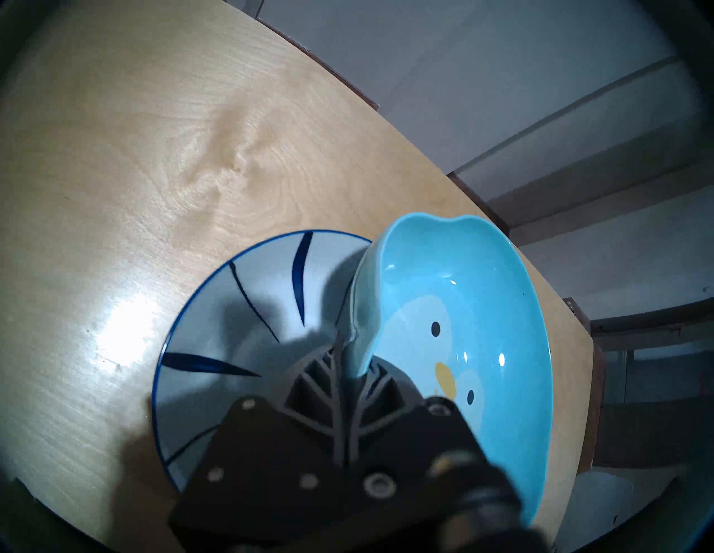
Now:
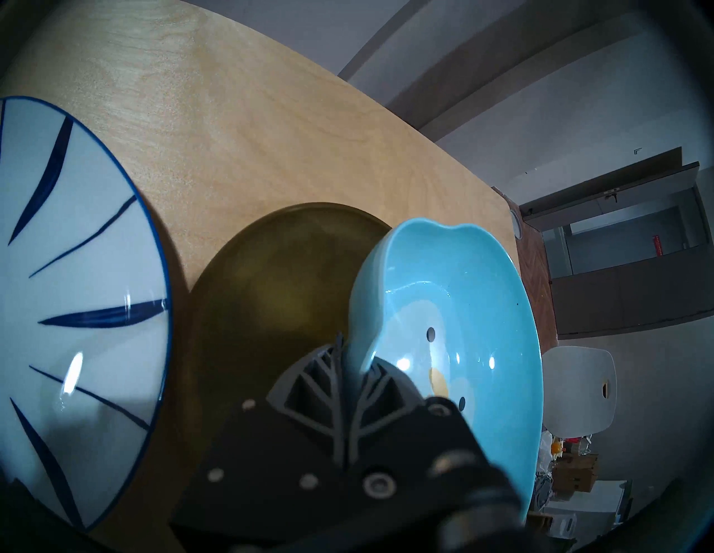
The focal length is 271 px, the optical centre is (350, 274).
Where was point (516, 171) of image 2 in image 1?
[594, 289]
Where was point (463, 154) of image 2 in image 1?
[547, 263]
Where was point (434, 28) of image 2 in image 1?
[548, 147]
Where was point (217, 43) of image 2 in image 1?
[448, 213]
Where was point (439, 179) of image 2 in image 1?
[550, 322]
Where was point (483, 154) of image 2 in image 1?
[566, 267]
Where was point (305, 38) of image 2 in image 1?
[434, 136]
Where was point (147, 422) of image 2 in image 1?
on the gripper
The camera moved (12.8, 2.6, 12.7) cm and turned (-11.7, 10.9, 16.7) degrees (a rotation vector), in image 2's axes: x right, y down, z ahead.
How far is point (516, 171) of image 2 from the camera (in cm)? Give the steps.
Same point in image 1: (594, 289)
Lens distortion: too large to triangulate
Depth ≈ 204.8 cm
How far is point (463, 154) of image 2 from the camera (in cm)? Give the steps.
Same point in image 1: (547, 263)
Lens distortion: too large to triangulate
Depth ≈ 185.9 cm
